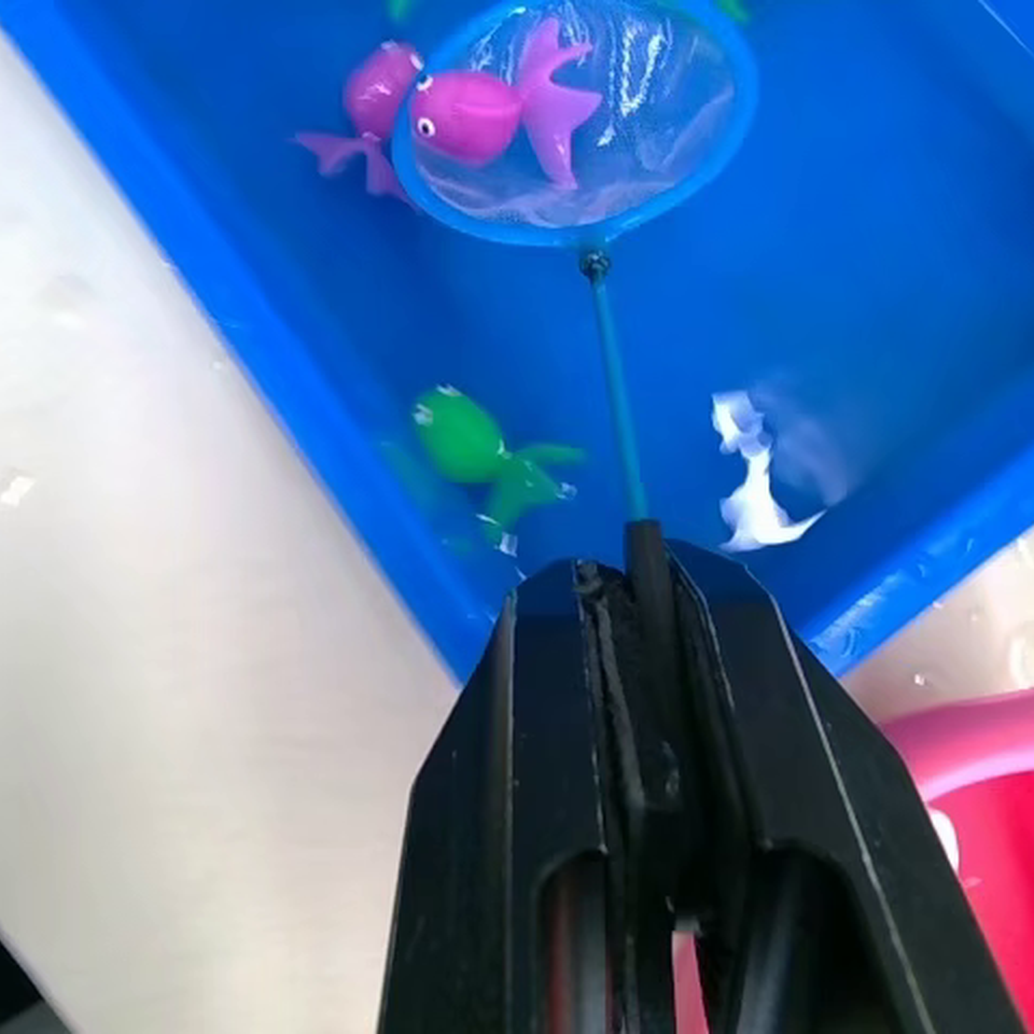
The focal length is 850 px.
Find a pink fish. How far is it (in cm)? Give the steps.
Location: (494, 119)
Edges: (439, 73), (594, 112)
Span in pixels = √((594 − 439)² + (112 − 73)²) = 160 px
True span ≈ 3.3 cm
Depth = focal length × true span / span in pixels = 850 × 3.3 / 160 = 17.5 cm
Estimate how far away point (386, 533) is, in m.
0.13
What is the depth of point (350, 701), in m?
0.21
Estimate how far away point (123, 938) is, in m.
0.21
